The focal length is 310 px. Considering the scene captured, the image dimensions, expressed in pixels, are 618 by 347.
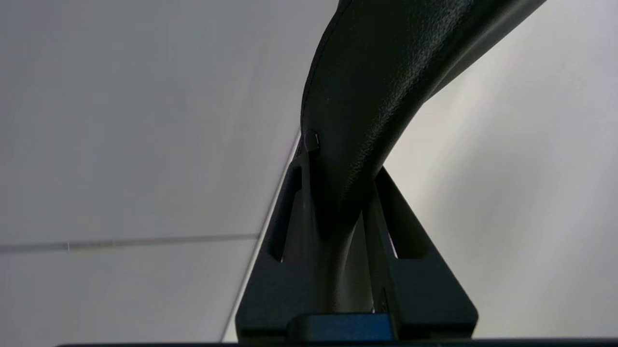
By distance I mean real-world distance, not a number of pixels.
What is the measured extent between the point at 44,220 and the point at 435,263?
0.280m

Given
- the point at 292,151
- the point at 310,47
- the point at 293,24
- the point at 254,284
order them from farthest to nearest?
1. the point at 292,151
2. the point at 310,47
3. the point at 293,24
4. the point at 254,284

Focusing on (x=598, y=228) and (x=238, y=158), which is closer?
(x=598, y=228)

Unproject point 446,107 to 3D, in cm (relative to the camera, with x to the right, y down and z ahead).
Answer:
(13.5, -7.2, 31.6)

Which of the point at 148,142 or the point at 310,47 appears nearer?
the point at 148,142

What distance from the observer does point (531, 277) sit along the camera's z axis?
0.850 ft

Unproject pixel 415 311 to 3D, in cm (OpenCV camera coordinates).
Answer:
(2.0, 2.6, 6.1)

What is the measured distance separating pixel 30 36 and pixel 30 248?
5.94 inches

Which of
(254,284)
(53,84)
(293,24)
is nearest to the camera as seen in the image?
(254,284)

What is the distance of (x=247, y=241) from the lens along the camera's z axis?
42.1cm

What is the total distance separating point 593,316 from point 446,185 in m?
0.147

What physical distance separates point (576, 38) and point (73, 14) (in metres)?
0.385

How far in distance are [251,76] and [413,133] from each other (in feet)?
0.595

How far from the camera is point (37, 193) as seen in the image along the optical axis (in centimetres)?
22.2

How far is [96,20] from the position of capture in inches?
8.34

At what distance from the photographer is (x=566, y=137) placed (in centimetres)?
25.7

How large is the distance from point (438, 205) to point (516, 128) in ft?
0.320

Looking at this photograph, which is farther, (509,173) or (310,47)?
(310,47)

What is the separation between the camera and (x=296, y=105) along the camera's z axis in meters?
0.395

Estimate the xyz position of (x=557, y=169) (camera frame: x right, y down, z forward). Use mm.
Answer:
(204, -7, 258)

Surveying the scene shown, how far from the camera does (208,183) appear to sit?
335 mm

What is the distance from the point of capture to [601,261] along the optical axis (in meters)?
0.236

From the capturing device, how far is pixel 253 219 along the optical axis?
41.2cm
